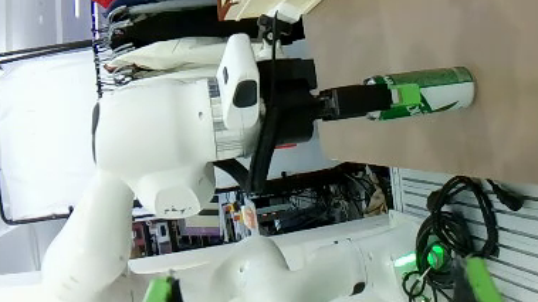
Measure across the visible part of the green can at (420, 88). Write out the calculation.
True span ≈ 5.0 cm
Opposite edges: (418, 72), (424, 114)
Span in the image = √((424 - 418)² + (114 - 72)²) = 42 px
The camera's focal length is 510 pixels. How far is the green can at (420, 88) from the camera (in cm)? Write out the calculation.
Distance from the camera = focal length × true span / span in the image = 510 × 5.0 / 42 = 60.7 cm
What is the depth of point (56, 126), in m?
2.502
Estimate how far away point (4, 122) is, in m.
2.405
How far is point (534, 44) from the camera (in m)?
0.489
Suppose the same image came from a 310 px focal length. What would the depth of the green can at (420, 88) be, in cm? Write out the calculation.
Distance from the camera = focal length × true span / span in the image = 310 × 5.0 / 42 = 36.9 cm
